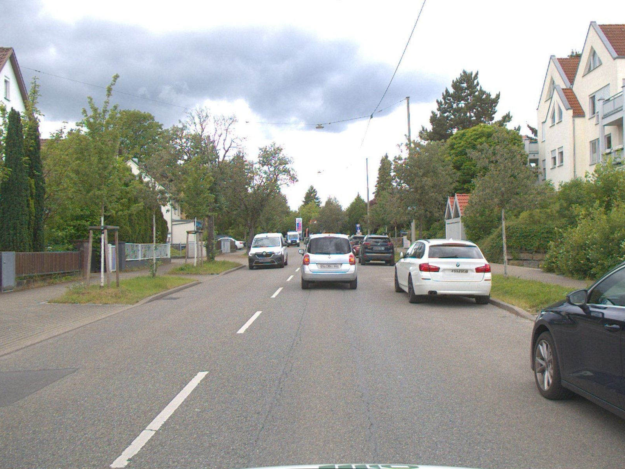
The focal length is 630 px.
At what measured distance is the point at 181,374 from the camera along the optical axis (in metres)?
7.38

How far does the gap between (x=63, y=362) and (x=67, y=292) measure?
35.4 ft

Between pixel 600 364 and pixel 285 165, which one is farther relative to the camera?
pixel 285 165

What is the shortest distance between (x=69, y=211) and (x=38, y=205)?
7.08ft

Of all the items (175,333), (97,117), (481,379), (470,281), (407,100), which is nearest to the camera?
(481,379)

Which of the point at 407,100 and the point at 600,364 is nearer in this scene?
the point at 600,364

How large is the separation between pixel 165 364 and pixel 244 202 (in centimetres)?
4332

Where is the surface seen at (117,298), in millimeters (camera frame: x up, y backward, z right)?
(-1586, -16736, -5092)

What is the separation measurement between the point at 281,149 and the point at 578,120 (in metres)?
24.7

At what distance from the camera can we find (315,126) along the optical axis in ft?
139

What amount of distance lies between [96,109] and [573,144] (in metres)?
31.2

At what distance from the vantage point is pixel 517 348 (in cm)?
882

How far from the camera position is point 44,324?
40.3ft

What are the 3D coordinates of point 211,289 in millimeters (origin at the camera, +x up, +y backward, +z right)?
(-1715, -21030, -3342)

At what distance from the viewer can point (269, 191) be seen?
50155mm

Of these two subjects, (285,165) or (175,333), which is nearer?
(175,333)

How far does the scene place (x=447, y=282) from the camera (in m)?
13.9

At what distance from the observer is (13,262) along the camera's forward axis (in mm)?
18695

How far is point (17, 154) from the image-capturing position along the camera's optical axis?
66.1ft

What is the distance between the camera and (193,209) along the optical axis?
29907 mm

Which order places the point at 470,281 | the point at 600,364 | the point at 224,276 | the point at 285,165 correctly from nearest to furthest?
the point at 600,364 < the point at 470,281 < the point at 224,276 < the point at 285,165

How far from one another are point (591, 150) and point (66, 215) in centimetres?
3040

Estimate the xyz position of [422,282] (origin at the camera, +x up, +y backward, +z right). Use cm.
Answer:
(-104, -1412, 248)
